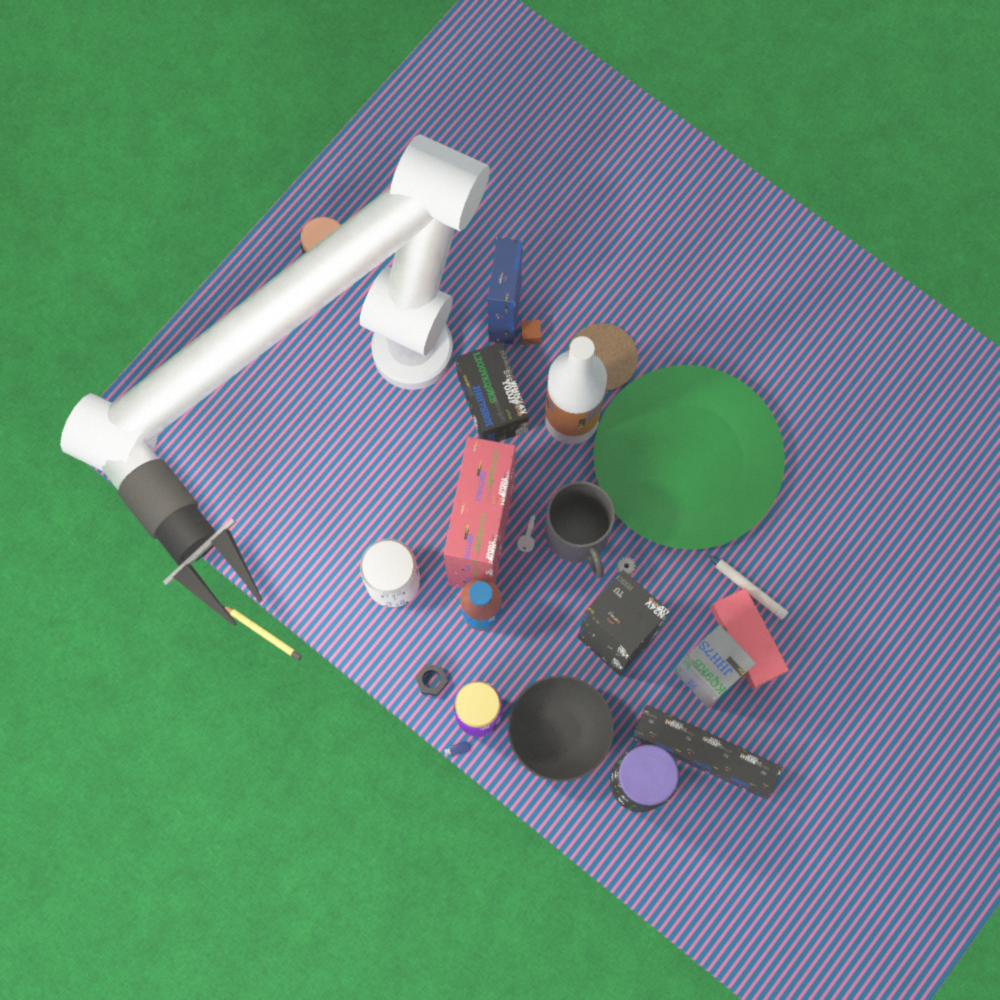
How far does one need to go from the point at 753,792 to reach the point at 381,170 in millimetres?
1035

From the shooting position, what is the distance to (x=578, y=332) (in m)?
2.28

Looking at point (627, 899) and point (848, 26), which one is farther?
point (848, 26)

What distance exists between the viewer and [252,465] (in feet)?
7.35

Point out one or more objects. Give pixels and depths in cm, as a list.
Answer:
- box (480, 512): 200.8 cm
- plate (689, 457): 223.8 cm

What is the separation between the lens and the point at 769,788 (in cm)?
209.5

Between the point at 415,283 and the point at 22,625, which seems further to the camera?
the point at 22,625

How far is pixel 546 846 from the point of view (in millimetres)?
3007

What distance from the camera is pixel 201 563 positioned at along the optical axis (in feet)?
10.29

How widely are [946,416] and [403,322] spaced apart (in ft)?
2.57

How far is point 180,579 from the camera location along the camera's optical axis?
81.10 inches

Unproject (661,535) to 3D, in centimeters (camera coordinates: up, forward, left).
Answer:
(-4.9, 220.2, -22.2)

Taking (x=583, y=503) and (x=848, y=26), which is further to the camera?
(x=848, y=26)

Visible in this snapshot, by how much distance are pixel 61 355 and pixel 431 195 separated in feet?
5.03

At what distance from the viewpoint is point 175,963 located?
9.703 feet

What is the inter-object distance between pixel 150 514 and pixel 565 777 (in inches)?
25.12

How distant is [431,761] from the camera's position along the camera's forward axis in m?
3.04

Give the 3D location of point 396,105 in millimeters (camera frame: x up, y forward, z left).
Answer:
(585, 2371, 153)
